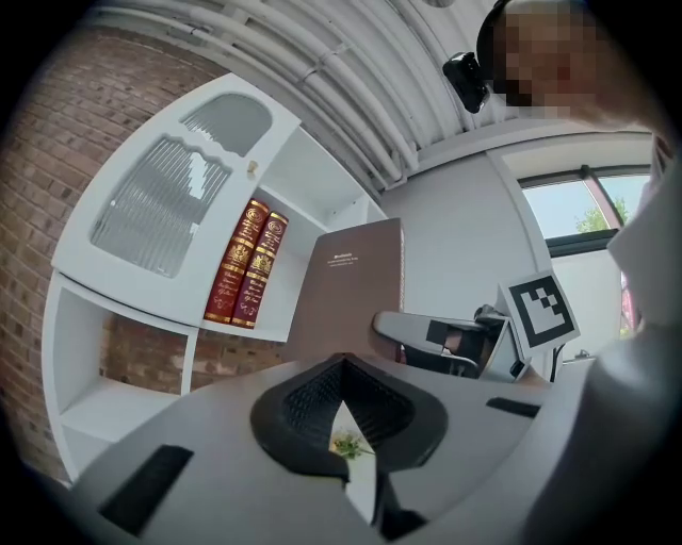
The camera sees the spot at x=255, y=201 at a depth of 320 mm.
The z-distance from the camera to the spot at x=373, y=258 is 213 mm.
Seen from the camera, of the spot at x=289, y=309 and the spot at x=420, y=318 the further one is the spot at x=289, y=309.
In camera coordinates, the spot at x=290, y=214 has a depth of 409 mm.
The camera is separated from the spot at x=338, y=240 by 245 mm.
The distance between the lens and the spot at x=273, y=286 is 558 mm.
